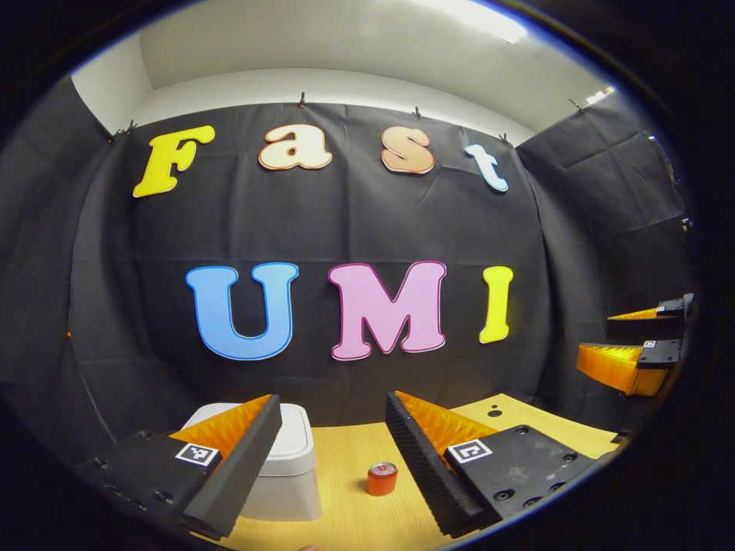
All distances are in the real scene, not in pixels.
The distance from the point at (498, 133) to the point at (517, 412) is 137.6cm.
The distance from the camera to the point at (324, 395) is 66.8cm.
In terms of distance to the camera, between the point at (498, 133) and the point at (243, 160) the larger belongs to the point at (498, 133).
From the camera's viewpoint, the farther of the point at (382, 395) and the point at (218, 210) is the point at (382, 395).
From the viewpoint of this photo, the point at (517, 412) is 64.1cm away.
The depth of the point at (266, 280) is 63.5cm.
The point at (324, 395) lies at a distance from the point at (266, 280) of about 44.0cm.
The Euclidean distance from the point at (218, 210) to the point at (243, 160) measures 20.8cm.
